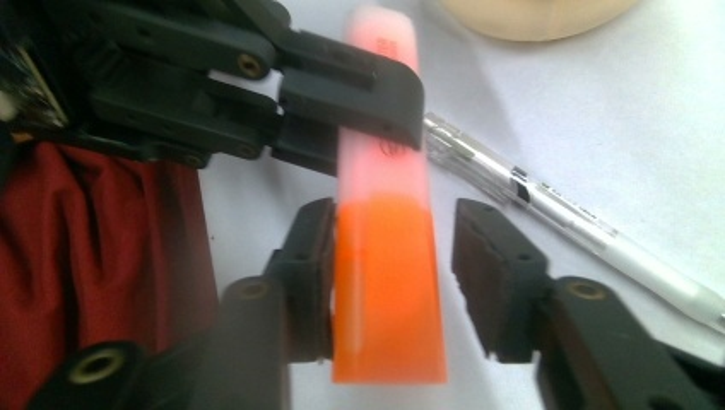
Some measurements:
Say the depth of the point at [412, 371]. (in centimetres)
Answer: About 7.1 cm from the camera.
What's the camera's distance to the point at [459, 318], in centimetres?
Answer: I'd estimate 14.8 cm.
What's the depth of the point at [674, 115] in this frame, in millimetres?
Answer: Around 147 mm.
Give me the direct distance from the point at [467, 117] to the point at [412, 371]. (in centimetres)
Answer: That's roughly 12.3 cm.
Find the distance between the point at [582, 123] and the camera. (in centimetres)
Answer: That's 15.4 cm.
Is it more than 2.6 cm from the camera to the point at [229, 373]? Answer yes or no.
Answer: yes
